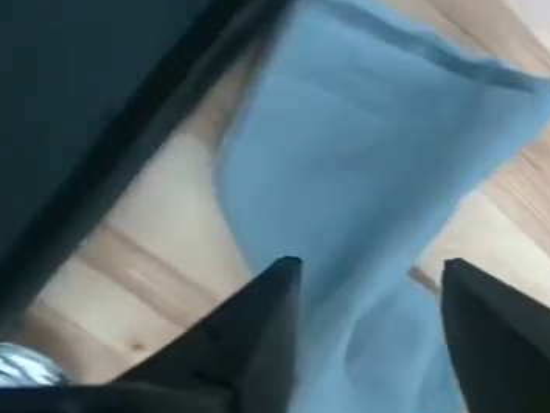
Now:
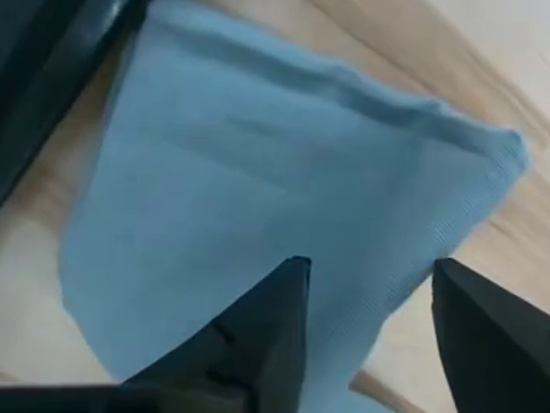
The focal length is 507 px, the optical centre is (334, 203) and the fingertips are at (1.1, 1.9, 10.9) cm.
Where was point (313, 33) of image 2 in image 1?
[413, 7]
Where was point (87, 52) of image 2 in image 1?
[259, 14]
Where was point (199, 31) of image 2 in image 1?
[338, 1]
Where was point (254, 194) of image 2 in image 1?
[359, 123]
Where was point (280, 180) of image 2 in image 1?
[380, 113]
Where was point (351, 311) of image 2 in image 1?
[409, 220]
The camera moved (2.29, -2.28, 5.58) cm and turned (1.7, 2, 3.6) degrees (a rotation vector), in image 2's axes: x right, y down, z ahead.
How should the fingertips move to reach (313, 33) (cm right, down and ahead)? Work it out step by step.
Same point in image 1: (413, 7)
Lens distortion: small
Corrected for the turn = (413, 7) rotated by (-1.7, -2, -3.6) degrees = (382, 21)
Shift in x = 382 - 313 = 69 px
Pixels from centre = 382 - 334 = 48 px
Depth = (focal length · move right - pixels from centre · move ahead) / shift = (507 · 2.29 - 48 · 5.58) / 69 = (1161.03 - 267.84) / 69 = 893.19 / 69 = 12.9 cm
Right of the camera = (x - centre x) · depth / focal length = (313 - 334) · 12.9 / 507 = -0.5 cm
Down from the camera = (y - centre y) · depth / focal length = (33 - 203) · 12.9 / 507 = -4.3 cm
Offset = (right, down, depth) - fingertips = (-0.5, -4.3, 12.9) - (1.1, 1.9, 10.9) = (-1.6, -6.2, 2.0) cm
Would the fingertips close on that exact spot? no
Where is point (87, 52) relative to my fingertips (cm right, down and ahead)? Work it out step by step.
Same point in image 1: (259, 14)
Lens distortion: small
Corrected for the turn = (259, 14) rotated by (-1.7, -2, -3.6) degrees = (230, 35)
Shift in x = 230 - 87 = 143 px
Pixels from centre = 230 - 334 = -104 px
Depth = (focal length · move right - pixels from centre · move ahead) / shift = (507 · 2.29 - (-104) · 5.58) / 143 = (1161.03 - (-580.32)) / 143 = 1741.35 / 143 = 12.2 cm
Right of the camera = (x - centre x) · depth / focal length = (87 - 334) · 12.2 / 507 = -5.9 cm
Down from the camera = (y - centre y) · depth / focal length = (52 - 203) · 12.2 / 507 = -3.6 cm
Offset = (right, down, depth) - fingertips = (-5.9, -3.6, 12.2) - (1.1, 1.9, 10.9) = (-7.0, -5.5, 1.3) cm
Would the fingertips close on that exact spot? no
